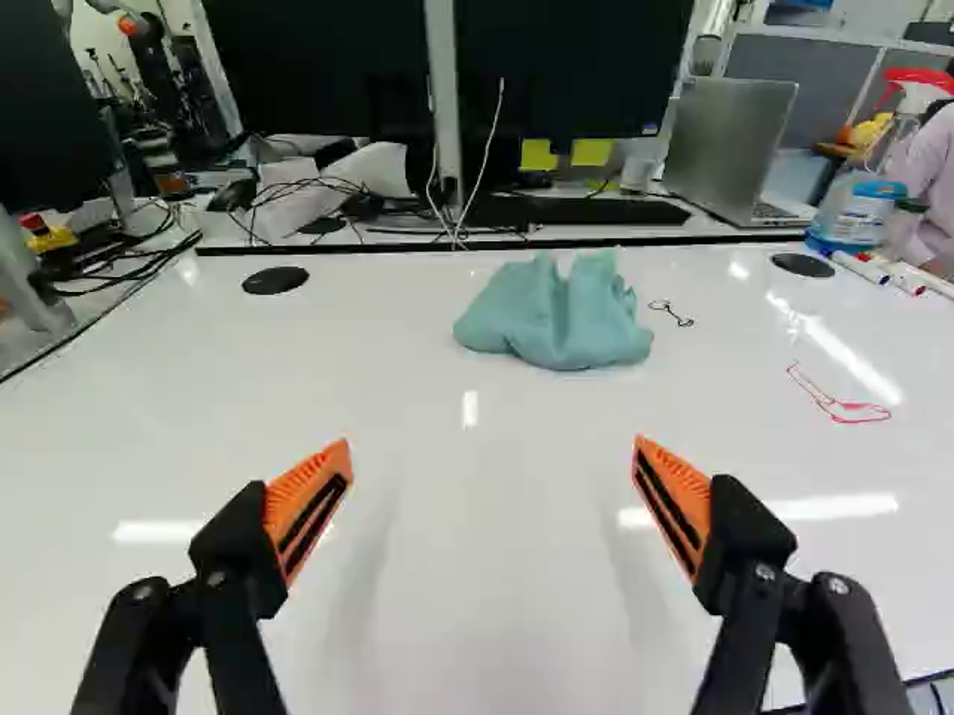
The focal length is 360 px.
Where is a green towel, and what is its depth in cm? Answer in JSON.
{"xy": [559, 313], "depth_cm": 40.4}
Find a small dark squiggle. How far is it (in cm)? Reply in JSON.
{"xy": [668, 309], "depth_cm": 46.4}
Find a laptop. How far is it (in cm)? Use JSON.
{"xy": [731, 149], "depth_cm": 66.5}
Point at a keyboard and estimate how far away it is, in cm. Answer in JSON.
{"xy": [582, 213], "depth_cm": 69.8}
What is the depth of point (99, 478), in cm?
25.4
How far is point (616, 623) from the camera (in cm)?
19.6
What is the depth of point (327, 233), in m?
0.633
